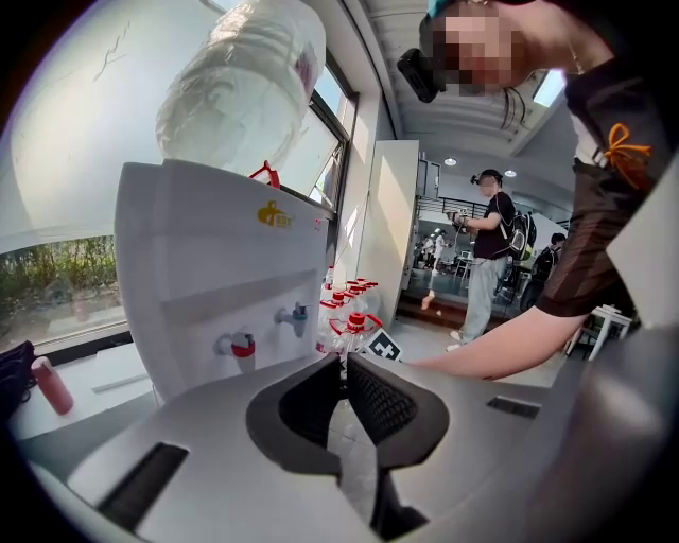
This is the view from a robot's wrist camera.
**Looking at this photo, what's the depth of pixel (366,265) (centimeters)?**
148.8 centimeters

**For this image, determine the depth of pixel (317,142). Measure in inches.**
44.1 inches

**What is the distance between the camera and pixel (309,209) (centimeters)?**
23.3 centimeters

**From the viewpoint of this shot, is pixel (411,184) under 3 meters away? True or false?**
true

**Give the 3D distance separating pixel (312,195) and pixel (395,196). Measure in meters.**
0.727 meters

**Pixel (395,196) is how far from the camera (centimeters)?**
130.1 centimeters

